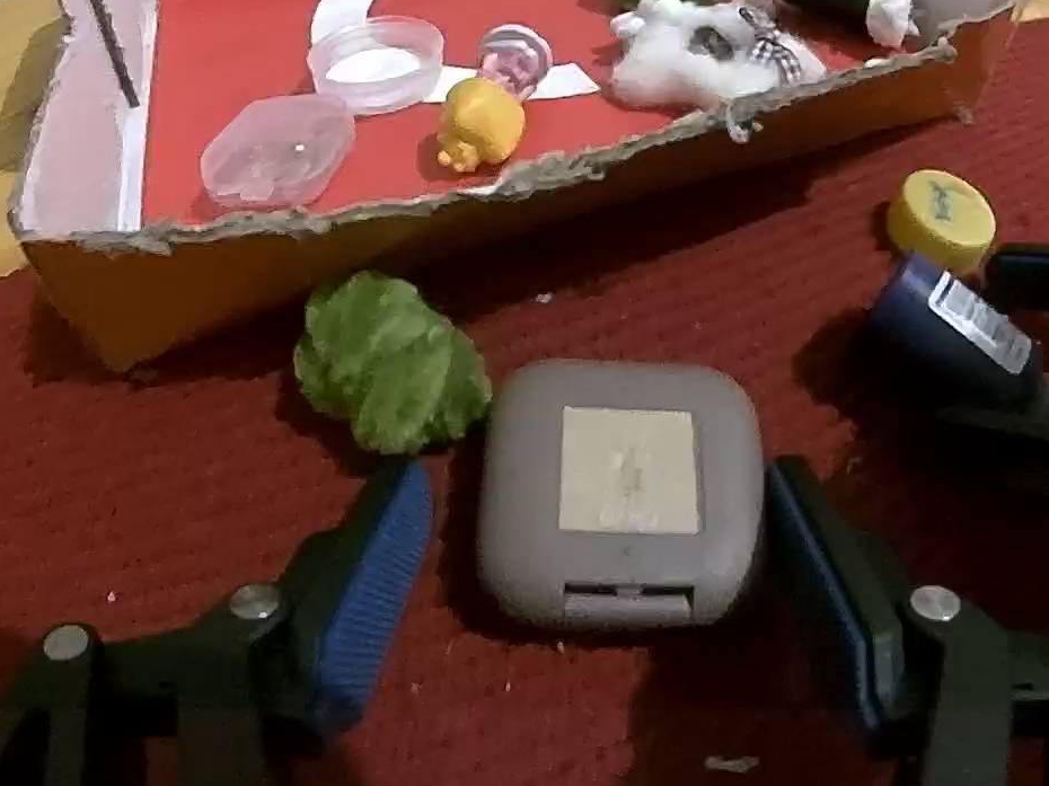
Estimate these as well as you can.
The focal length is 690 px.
**Question:** check: width of the grey case at (x=551, y=575) < 10 centimeters? Answer yes or no.
**Answer:** Yes

**Question:** At what distance from the camera does the grey case at (x=551, y=575) appear?
**Answer:** 9.9 centimeters

